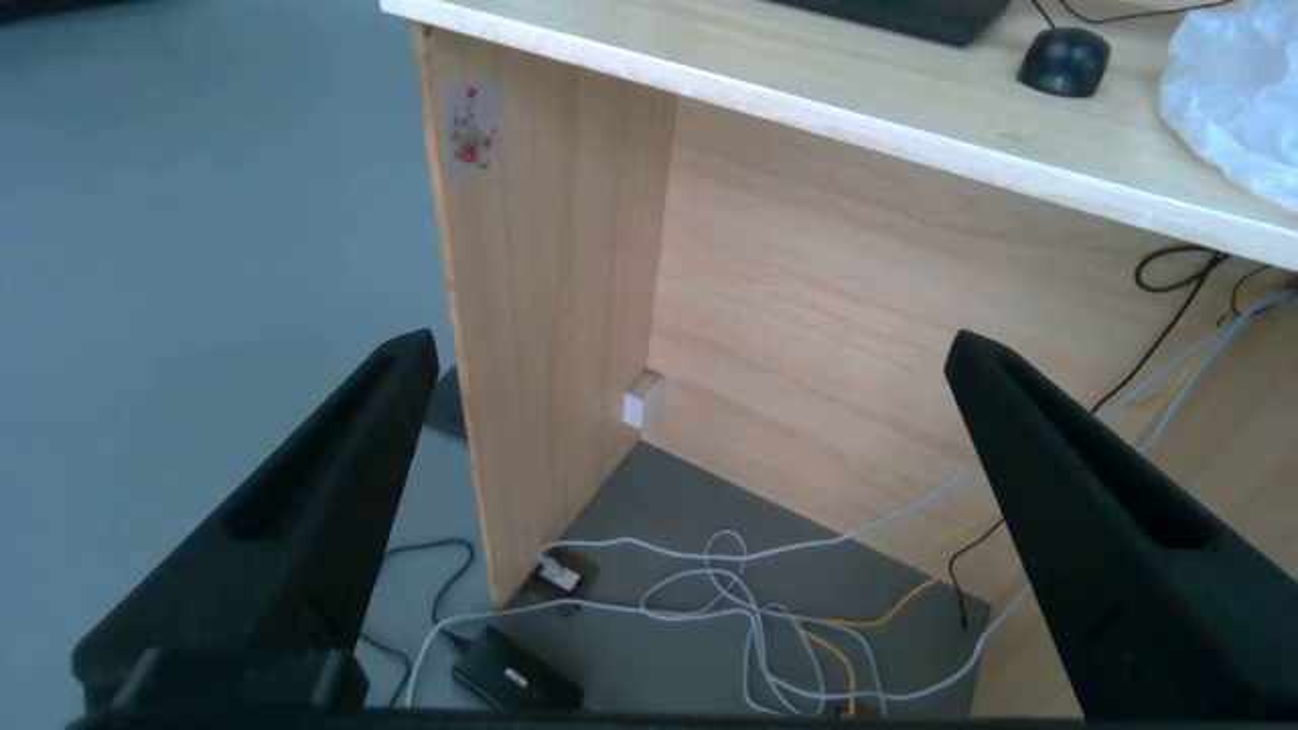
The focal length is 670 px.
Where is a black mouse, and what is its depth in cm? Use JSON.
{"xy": [1065, 61], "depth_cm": 44.1}
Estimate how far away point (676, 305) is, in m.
1.115
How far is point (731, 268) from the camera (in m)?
1.023
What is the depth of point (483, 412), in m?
0.828
